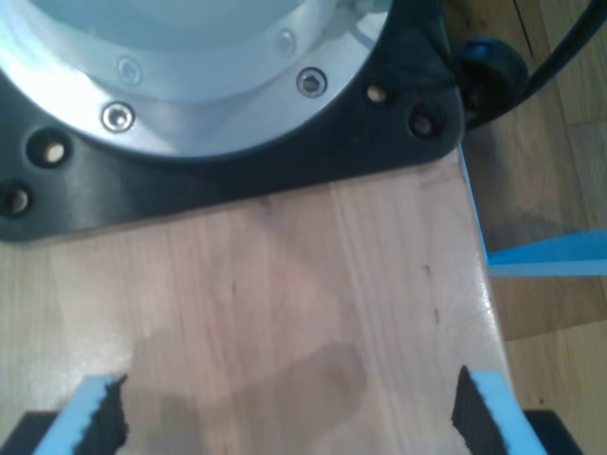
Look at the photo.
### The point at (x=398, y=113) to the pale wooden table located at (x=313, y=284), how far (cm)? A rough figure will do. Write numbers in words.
Six centimetres

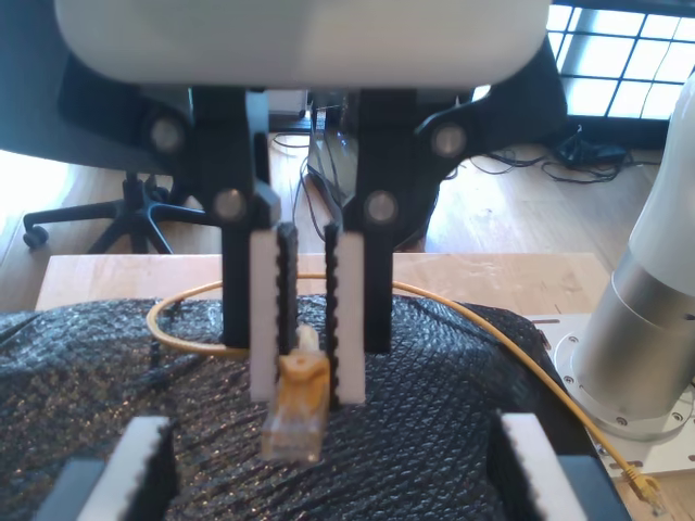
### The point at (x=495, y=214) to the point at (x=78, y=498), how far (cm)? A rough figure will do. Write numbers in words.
Two hundred thirteen centimetres

